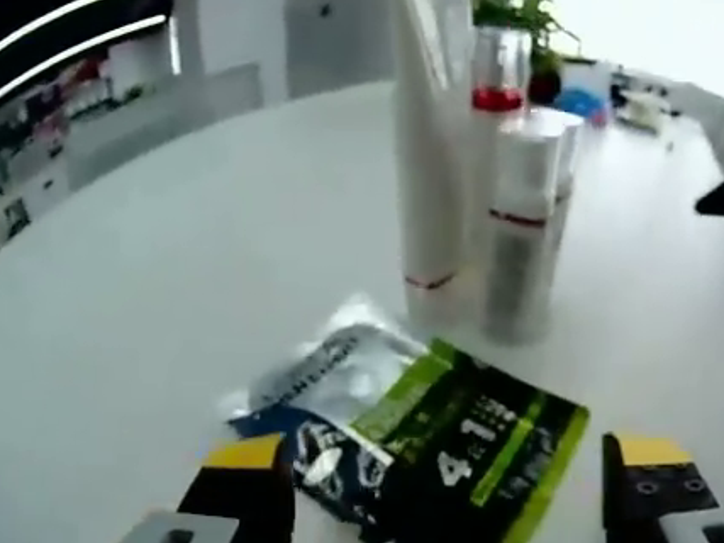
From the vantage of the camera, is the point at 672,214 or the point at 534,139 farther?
the point at 672,214

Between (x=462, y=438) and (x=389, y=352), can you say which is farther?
(x=389, y=352)

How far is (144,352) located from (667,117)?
4.973 ft

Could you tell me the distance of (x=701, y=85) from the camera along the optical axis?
109.8 centimetres

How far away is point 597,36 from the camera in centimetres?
141.1

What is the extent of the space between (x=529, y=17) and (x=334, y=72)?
245.3 centimetres

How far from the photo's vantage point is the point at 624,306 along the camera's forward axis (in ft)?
0.67

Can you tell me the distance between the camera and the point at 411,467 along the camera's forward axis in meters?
0.14

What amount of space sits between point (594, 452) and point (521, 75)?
0.699 ft

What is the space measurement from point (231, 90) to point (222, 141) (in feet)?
3.86

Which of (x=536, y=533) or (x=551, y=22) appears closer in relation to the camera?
(x=536, y=533)

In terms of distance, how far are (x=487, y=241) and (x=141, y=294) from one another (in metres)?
0.29

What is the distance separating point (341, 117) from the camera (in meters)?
0.72

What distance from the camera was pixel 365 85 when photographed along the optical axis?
3.825ft

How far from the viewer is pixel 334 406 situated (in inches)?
6.91

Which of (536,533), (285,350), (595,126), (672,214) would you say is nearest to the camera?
(536,533)

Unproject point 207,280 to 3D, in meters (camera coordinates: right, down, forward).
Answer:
(-0.133, 0.007, 0.287)

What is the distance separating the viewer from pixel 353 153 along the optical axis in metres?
0.51

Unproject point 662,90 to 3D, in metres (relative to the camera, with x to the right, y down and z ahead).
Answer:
(1.102, -0.736, 0.895)

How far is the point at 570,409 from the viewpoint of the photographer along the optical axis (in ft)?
0.49

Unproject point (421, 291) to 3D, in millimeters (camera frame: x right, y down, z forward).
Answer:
(33, 11, 200)

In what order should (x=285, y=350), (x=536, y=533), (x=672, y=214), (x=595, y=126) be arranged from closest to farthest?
(x=536, y=533)
(x=285, y=350)
(x=672, y=214)
(x=595, y=126)

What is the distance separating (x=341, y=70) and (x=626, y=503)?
319.8 cm
